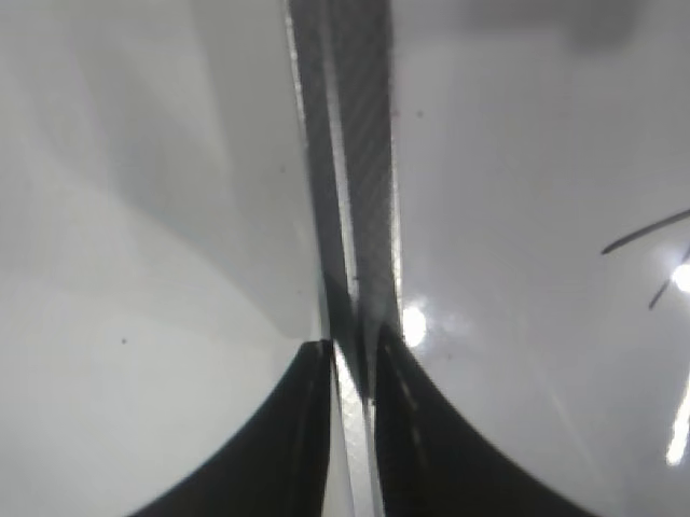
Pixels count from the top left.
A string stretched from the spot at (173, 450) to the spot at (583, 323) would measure 0.106m.
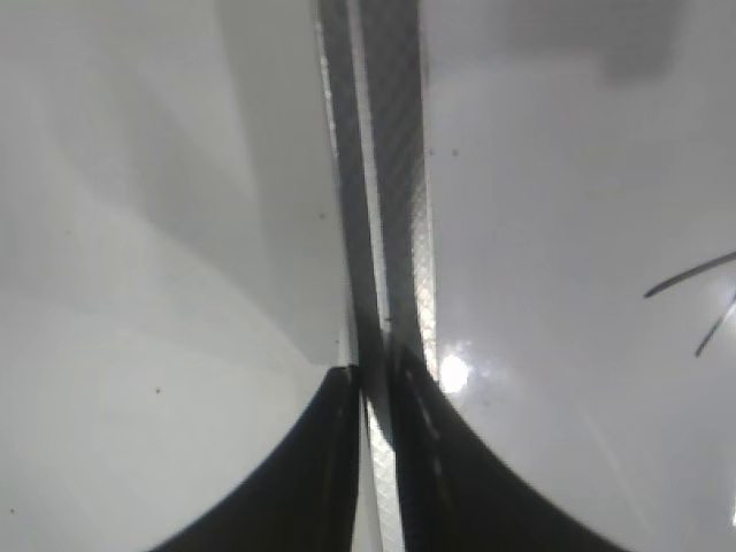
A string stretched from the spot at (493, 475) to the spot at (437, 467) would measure 0.008m.
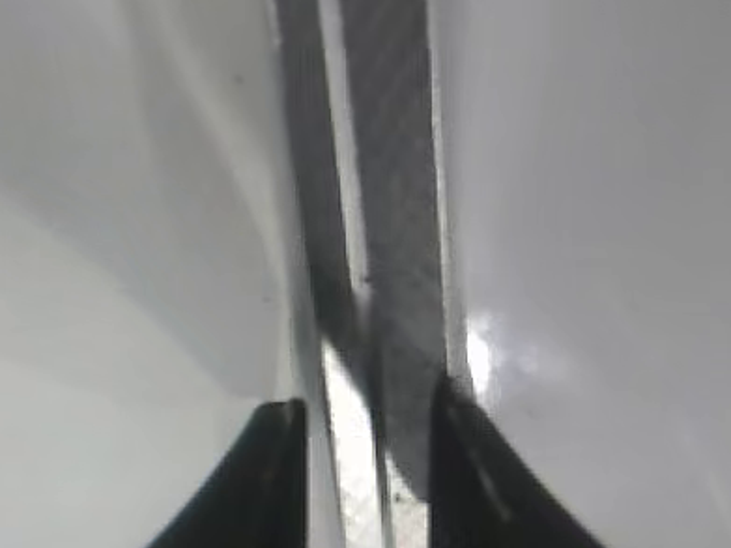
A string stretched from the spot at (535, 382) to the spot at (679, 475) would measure 0.030m.
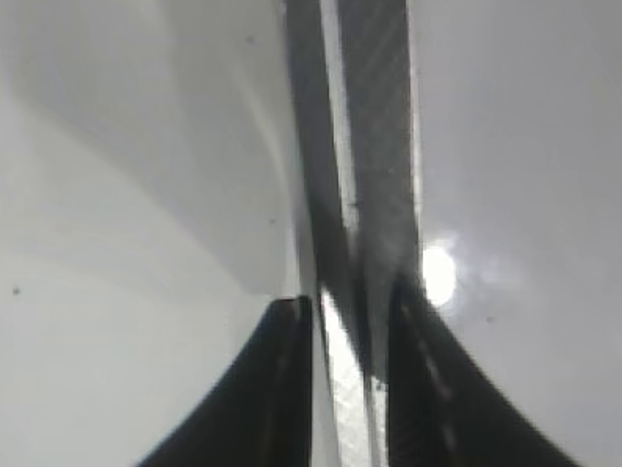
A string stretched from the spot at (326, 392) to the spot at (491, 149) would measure 0.052m.
